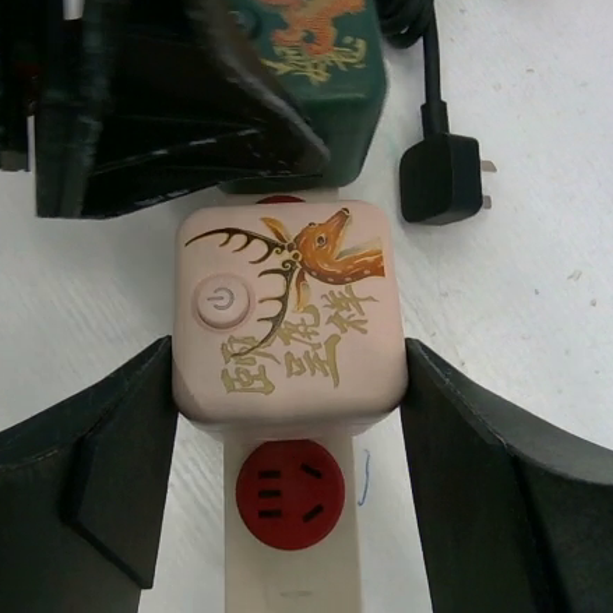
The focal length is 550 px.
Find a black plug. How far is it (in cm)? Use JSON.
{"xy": [440, 172], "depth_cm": 23.0}
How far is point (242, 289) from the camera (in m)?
0.129
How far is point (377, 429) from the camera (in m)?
0.241
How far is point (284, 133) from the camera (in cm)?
15.6
